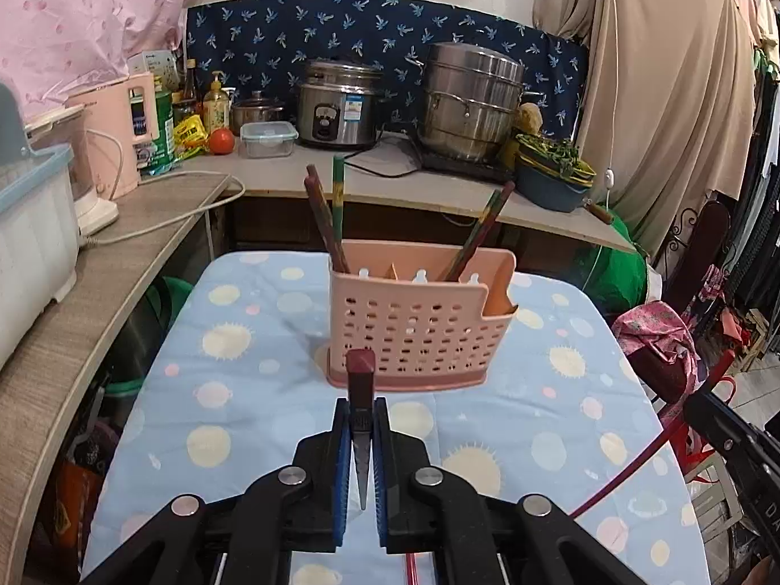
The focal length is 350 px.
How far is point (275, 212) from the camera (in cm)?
83.2
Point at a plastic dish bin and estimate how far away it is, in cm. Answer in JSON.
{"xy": [263, 139], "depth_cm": 78.0}
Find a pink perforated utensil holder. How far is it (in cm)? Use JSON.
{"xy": [434, 334], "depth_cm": 32.6}
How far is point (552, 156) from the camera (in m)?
0.711
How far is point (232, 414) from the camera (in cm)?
33.3
